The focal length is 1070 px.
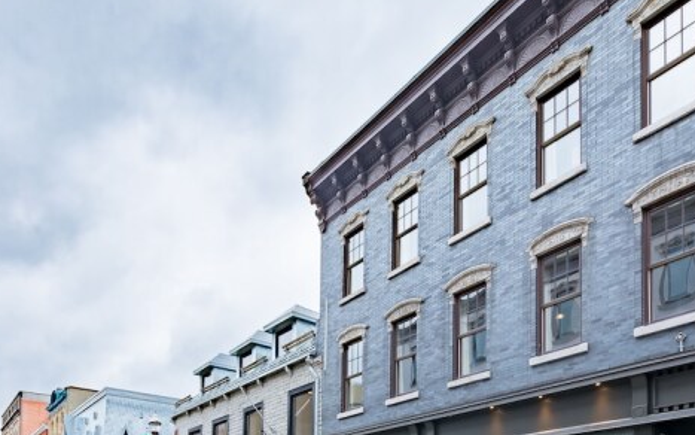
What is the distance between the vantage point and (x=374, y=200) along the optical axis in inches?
987

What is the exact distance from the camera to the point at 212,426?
35.6 meters

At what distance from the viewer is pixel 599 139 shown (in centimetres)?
1676

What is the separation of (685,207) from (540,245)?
3.58 m

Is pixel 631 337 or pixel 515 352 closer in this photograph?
pixel 631 337

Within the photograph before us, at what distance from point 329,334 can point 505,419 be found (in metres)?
8.95

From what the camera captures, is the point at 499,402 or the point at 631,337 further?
the point at 499,402

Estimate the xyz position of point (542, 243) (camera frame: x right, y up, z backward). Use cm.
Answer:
(327, -44, -1796)

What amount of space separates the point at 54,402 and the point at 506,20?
186ft

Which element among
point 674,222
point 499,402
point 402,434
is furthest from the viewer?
point 402,434

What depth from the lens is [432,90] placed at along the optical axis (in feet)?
71.8

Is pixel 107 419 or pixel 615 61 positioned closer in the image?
pixel 615 61

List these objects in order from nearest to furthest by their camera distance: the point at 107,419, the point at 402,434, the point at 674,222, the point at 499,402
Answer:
the point at 674,222, the point at 499,402, the point at 402,434, the point at 107,419

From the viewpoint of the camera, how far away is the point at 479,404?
18897 mm

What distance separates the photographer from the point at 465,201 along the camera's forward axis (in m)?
21.3

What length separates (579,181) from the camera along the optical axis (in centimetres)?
1720

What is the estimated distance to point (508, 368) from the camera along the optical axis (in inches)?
731

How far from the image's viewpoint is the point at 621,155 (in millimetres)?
16139

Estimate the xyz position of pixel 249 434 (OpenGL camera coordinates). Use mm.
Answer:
(-2947, -6496, -32316)

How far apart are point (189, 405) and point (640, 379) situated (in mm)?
25085

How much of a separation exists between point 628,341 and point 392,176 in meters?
9.70

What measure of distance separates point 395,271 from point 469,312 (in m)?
3.21

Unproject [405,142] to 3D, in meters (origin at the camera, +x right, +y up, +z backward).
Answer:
(1.28, 1.66, -23.59)
